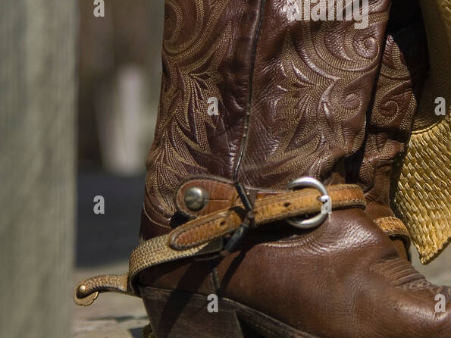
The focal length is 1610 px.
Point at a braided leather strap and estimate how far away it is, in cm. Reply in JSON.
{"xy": [212, 237], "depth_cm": 106.4}
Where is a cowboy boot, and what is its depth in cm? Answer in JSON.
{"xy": [293, 142], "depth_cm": 109.8}
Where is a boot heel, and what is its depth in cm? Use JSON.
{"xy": [199, 330], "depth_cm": 110.8}
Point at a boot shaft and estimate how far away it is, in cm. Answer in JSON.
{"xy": [267, 27], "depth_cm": 109.8}
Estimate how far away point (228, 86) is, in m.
1.106
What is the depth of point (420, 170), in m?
1.219
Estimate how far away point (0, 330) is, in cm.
85.8
